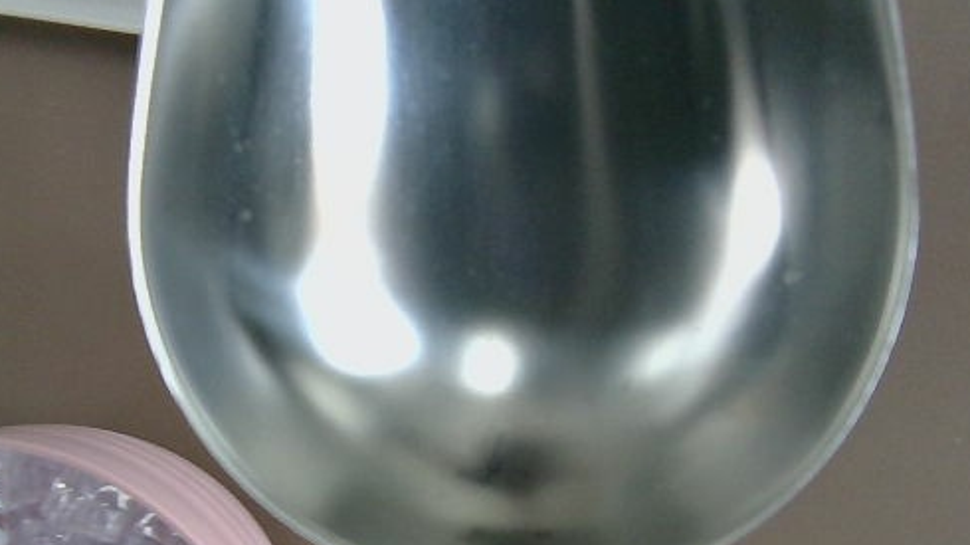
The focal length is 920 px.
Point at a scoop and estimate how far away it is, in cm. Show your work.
Pixel: (517, 230)
Edge pixels: (181, 406), (862, 406)
Span in the image = 862 − 181 = 681 px
Real span ≈ 9.9 cm
Distance = focal length × real span ÷ span in the image = 920 × 9.9 ÷ 681 = 13.4 cm
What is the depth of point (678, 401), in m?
0.136
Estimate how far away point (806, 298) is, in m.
0.137
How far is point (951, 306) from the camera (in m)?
0.317
